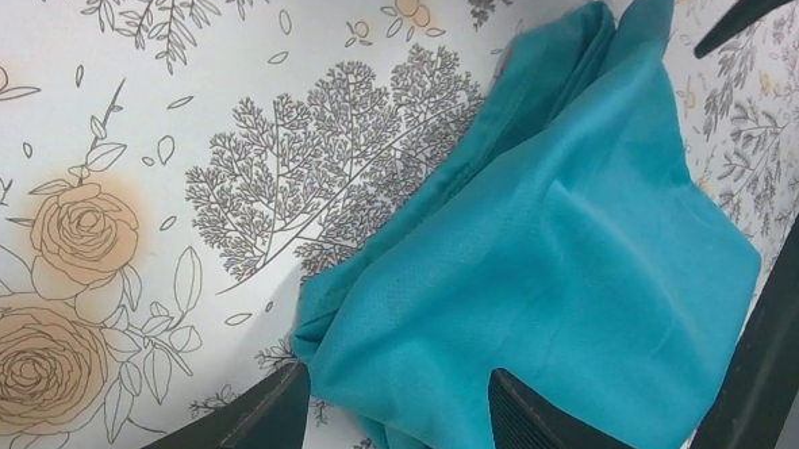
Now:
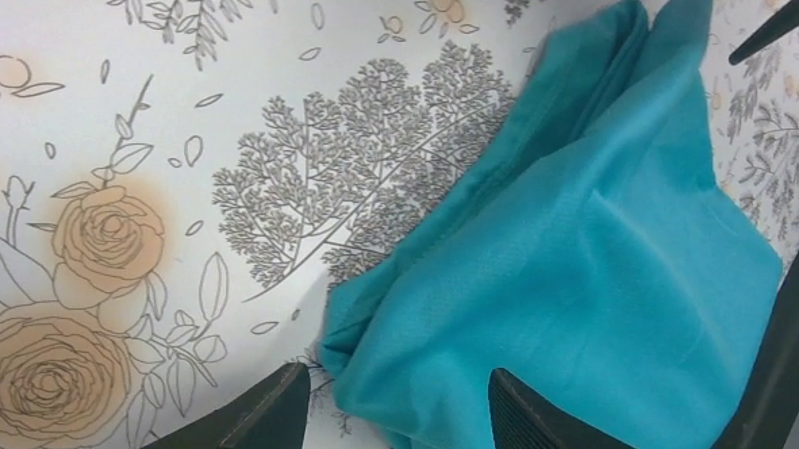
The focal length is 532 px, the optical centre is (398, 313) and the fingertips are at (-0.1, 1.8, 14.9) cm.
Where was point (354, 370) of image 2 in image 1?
[323, 357]
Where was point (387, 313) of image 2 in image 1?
[352, 300]
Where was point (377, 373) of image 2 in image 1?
[345, 360]
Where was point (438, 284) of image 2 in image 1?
[402, 272]
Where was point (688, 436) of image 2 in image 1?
[665, 425]
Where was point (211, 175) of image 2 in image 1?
[184, 172]
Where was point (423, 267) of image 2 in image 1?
[388, 256]
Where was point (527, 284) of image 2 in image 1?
[493, 273]
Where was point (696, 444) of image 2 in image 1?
[674, 433]
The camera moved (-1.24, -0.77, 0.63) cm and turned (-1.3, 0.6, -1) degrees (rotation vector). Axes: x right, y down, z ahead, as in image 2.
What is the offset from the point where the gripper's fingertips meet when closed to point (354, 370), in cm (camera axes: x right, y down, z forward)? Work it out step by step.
Match in image 1: (323, 357)
Lens distortion: small
With the camera's turn undone = (323, 357) rotated by (1.3, -0.6, 1) degrees = (317, 344)
Shift in x = 317 - 354 = -37 px
Pixels from centre = 317 - 398 = -81 px
Depth = (focal length × move right - pixels from centre × move ahead) / shift = (532 × (-1.24) - (-81) × 0.63) / (-37) = (-659.68 - (-51.03)) / (-37) = -608.65 / (-37) = 16.4 cm
Right of the camera = (x - centre x) × depth / focal length = (354 - 398) × 16.4 / 532 = -1.4 cm
Down from the camera = (y - centre y) × depth / focal length = (370 - 313) × 16.4 / 532 = 1.8 cm
Offset = (right, down, depth) - fingertips = (-1.4, 1.8, 16.4) - (-0.1, 1.8, 14.9) = (-1.3, 0.0, 1.5) cm
Between the fingers? maybe
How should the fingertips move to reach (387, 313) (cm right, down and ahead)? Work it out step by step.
Match in image 1: (352, 300)
Lens distortion: small
With the camera's turn undone = (352, 300) rotated by (1.3, -0.6, 1) degrees = (347, 287)
Shift in x = 347 - 387 = -40 px
Pixels from centre = 347 - 398 = -51 px
Depth = (focal length × move right - pixels from centre × move ahead) / shift = (532 × (-1.24) - (-51) × 0.63) / (-40) = (-659.68 - (-32.13)) / (-40) = -627.55 / (-40) = 15.7 cm
Right of the camera = (x - centre x) × depth / focal length = (387 - 398) × 15.7 / 532 = -0.3 cm
Down from the camera = (y - centre y) × depth / focal length = (313 - 313) × 15.7 / 532 = 0.0 cm
Offset = (right, down, depth) - fingertips = (-0.3, 0.0, 15.7) - (-0.1, 1.8, 14.9) = (-0.2, -1.8, 0.8) cm
Between the fingers? no
